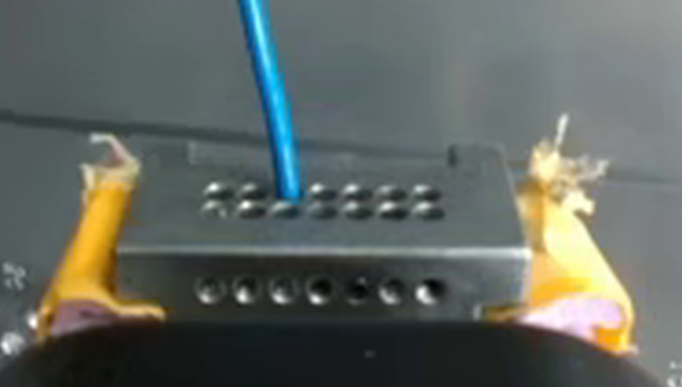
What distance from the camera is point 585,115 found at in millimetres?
294

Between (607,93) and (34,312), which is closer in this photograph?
(607,93)

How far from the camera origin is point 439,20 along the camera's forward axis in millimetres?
304

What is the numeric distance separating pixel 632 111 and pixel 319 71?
0.294 ft

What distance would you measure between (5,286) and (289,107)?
0.416ft

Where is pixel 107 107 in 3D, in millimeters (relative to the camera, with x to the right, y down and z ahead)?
(-75, -27, 349)

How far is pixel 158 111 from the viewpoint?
34.2 centimetres

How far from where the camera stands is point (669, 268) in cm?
29.4

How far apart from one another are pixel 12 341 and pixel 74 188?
6.3 centimetres

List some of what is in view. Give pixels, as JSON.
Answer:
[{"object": "grey metal connector", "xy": [315, 250]}]

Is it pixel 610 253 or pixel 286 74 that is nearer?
pixel 610 253

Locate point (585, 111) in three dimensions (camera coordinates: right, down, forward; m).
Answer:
(0.065, -0.022, 0.294)

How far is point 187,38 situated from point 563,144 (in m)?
0.118

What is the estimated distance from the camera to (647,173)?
0.291 metres

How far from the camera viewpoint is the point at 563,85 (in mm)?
295

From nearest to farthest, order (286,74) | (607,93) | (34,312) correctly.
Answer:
(607,93) → (286,74) → (34,312)

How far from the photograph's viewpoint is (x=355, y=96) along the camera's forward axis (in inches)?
12.50

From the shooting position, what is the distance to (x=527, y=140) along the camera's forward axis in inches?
11.87
